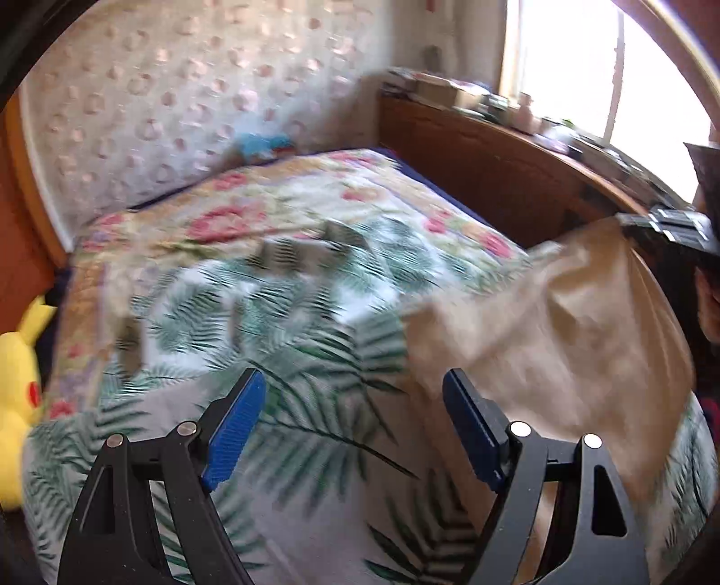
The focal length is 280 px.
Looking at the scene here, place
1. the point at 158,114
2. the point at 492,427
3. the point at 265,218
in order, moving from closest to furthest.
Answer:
the point at 492,427 → the point at 265,218 → the point at 158,114

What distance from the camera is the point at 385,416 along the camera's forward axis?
0.145 m

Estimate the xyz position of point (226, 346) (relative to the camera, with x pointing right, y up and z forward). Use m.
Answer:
(-0.209, -0.073, 0.421)

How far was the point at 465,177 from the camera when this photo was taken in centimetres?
135.3

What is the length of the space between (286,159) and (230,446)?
125.2cm

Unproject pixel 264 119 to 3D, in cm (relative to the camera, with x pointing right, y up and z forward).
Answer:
(-56.2, 116.0, 143.2)

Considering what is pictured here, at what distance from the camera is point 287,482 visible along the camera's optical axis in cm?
11.8

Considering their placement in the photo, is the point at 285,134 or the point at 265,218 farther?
the point at 285,134

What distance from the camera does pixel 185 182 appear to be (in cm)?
143.3

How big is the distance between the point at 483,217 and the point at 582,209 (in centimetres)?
57.7

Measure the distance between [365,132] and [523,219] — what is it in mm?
1308

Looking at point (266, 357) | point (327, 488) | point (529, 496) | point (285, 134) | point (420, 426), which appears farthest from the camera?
point (285, 134)

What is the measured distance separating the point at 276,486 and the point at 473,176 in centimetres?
157.8

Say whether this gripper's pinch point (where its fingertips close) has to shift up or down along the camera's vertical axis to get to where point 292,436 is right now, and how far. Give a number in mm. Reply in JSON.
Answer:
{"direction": "down", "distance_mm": 37}

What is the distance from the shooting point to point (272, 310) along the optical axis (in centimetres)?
48.9

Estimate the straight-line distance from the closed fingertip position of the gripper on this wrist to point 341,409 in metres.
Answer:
0.031

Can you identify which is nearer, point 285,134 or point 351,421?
point 351,421

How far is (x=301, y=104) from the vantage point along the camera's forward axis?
1456 millimetres

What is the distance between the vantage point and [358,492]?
116 millimetres

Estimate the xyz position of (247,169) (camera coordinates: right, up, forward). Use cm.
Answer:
(-45.5, 57.1, 104.0)

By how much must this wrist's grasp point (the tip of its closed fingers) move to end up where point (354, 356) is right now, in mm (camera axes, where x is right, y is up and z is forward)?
(1, 1, 40)

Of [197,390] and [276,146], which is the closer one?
[197,390]

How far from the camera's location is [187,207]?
0.851 meters

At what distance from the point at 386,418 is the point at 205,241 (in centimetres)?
73.5

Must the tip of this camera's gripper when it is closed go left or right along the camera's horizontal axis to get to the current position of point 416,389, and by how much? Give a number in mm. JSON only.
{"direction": "right", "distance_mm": 36}

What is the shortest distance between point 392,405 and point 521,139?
1.398 meters

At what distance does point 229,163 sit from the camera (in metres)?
1.515
